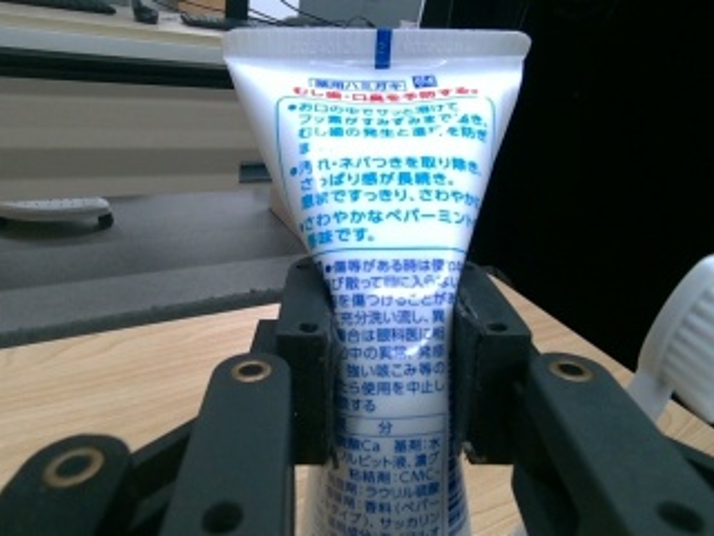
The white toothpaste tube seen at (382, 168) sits 9.0 centimetres from the camera.
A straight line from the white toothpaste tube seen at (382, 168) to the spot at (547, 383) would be 4.6 centimetres long.
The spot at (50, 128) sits 104.0 centimetres from the camera.
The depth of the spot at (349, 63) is 9.6 centimetres.
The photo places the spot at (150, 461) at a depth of 6.4 centimetres.
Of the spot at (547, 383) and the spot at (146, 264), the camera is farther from the spot at (146, 264).
